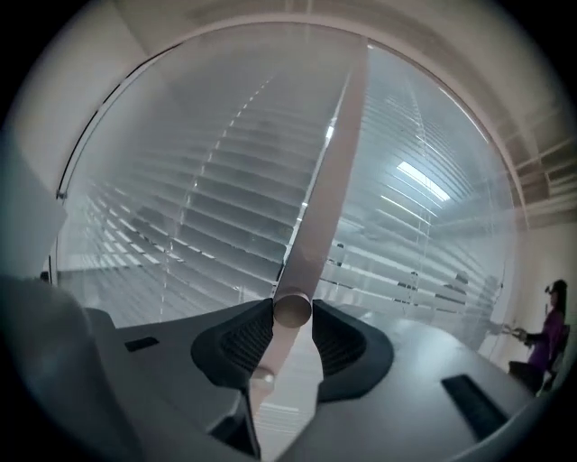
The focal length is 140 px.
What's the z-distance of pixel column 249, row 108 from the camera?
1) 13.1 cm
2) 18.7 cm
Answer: 2
